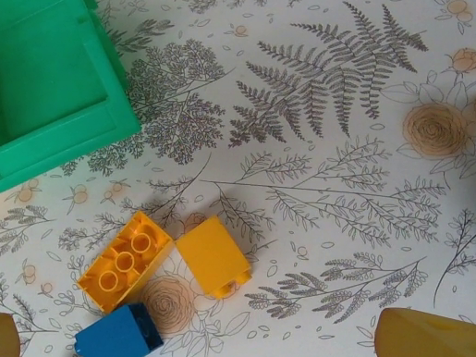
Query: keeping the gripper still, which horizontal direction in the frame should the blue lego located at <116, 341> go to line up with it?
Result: right
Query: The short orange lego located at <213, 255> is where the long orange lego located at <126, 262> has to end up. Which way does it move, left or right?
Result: right
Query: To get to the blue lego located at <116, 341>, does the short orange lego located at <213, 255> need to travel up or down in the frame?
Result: down
